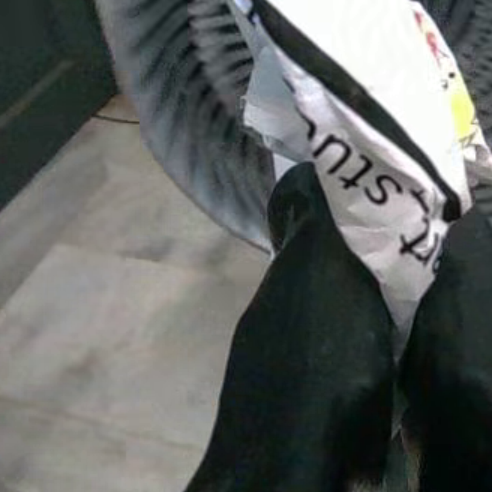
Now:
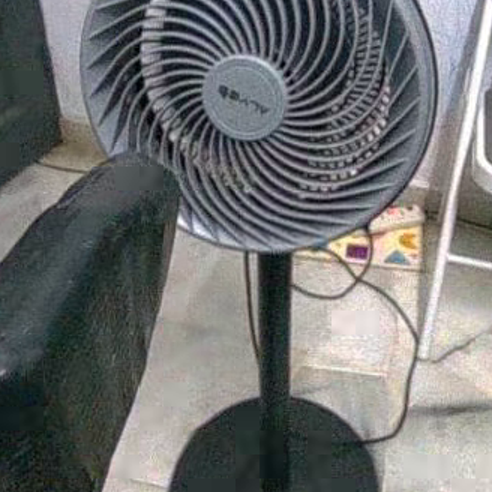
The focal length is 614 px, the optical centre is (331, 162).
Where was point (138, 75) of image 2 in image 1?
[193, 60]
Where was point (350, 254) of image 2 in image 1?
hidden
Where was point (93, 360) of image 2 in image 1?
on the gripper
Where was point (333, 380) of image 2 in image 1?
hidden
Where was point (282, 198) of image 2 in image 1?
hidden
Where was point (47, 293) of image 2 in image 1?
on the gripper
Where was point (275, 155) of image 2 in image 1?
hidden
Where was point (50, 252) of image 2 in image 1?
on the gripper
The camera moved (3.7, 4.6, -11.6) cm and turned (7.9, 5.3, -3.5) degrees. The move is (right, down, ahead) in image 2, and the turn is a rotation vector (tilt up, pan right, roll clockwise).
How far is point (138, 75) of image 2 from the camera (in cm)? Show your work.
Same point in image 1: (193, 60)
Lens distortion: small
With the camera's turn undone = (193, 60) rotated by (-7.9, -5.3, 3.5) degrees = (138, 134)
Parallax in y = 134 − 75 = 59 px
Pixels from centre = 134 − 162 = -28 px
Depth = (focal length × move down − pixels from centre × move ahead) ÷ parallax = (614 × 4.6 − (-28) × (-11.6)) ÷ 59 = (2824.4 − 324.8) ÷ 59 = 2499.6 ÷ 59 = 42.4 cm
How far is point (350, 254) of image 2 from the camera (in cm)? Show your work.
Same point in image 1: hidden, so can't triangulate
Depth ≈ 123.6 cm
